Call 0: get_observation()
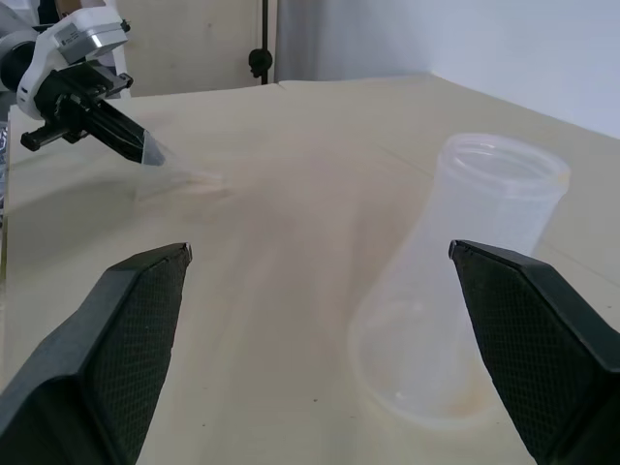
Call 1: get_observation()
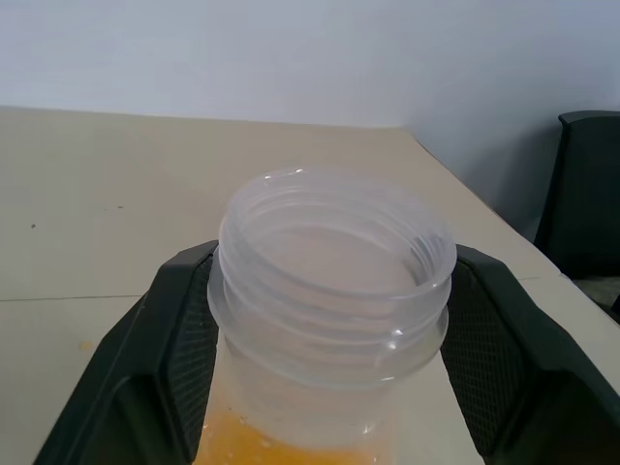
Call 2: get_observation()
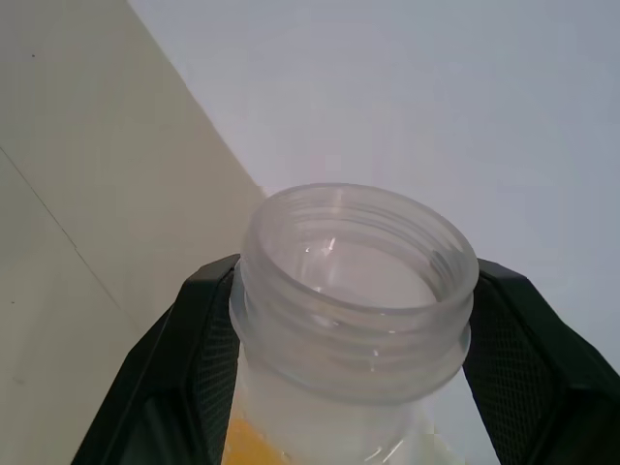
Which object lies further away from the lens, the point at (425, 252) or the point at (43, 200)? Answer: That would be the point at (43, 200).
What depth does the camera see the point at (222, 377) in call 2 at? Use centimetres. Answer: It's roughly 7.1 cm from the lens.
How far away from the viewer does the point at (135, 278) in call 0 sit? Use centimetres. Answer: Around 7.1 cm.
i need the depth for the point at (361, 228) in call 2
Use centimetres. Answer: It's roughly 9.6 cm from the lens.
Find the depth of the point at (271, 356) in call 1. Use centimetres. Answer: That's 7.1 cm.
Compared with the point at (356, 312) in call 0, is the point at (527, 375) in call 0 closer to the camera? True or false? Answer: True.
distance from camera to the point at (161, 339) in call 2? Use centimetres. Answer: I'd say 6.3 cm.
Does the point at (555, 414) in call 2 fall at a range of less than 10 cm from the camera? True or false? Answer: True.
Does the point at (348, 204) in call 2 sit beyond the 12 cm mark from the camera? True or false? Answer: False.
